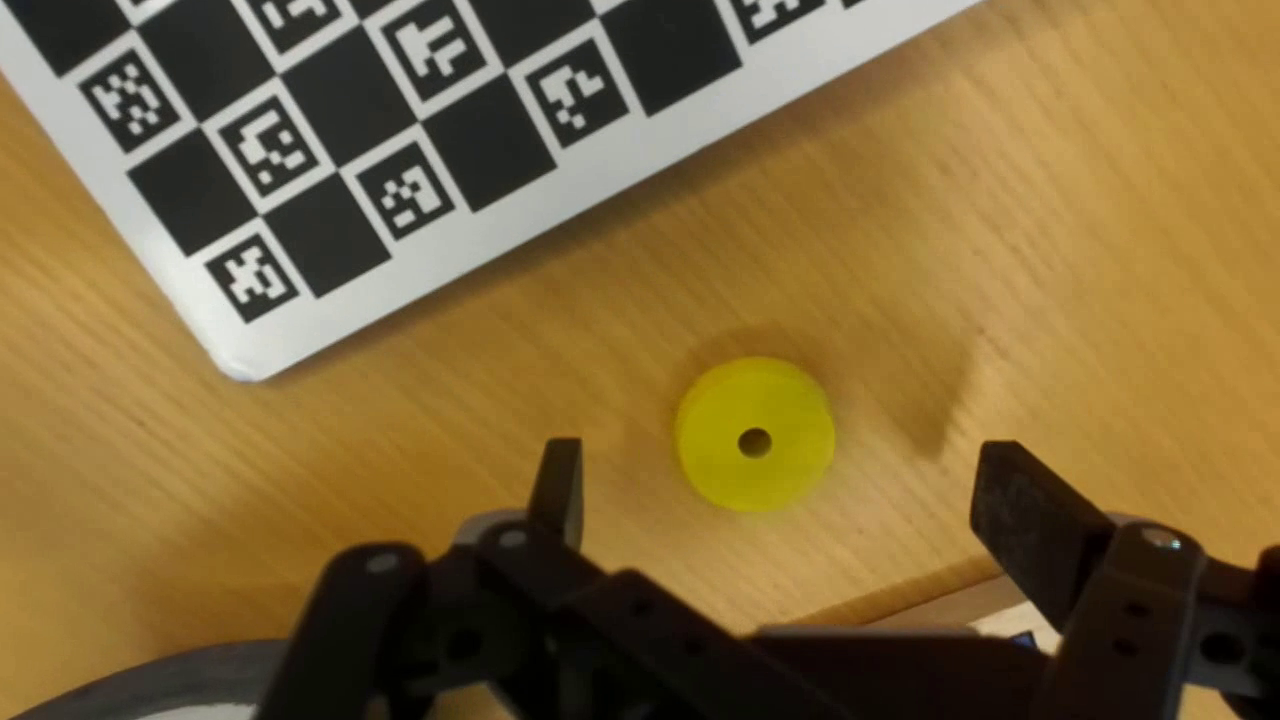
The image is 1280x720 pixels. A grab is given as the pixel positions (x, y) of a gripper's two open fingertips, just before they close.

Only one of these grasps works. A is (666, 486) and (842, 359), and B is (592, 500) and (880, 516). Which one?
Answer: A

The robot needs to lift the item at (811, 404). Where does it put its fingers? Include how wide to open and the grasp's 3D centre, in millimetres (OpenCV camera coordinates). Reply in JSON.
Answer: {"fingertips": [[633, 460], [877, 397]], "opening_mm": 58, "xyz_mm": [26, 15, 170]}

